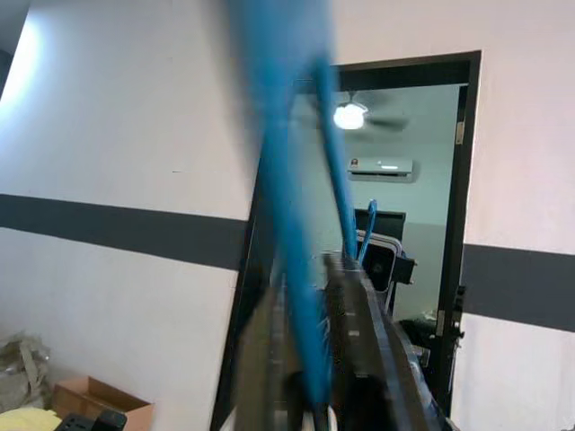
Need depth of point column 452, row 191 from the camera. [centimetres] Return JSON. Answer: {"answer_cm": 119.7}
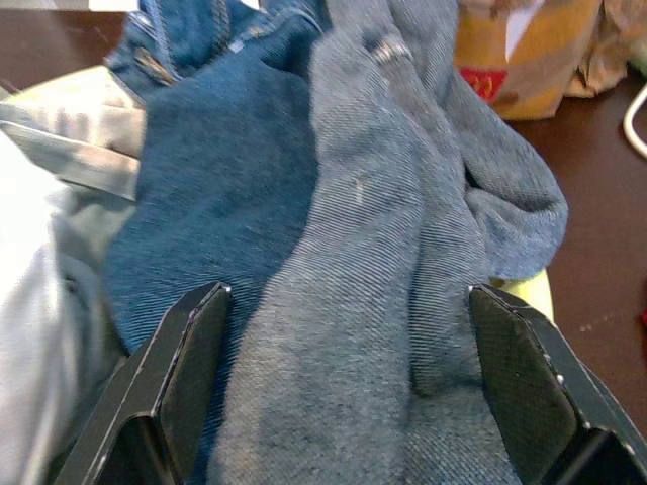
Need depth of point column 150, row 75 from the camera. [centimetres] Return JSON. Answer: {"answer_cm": 19.5}
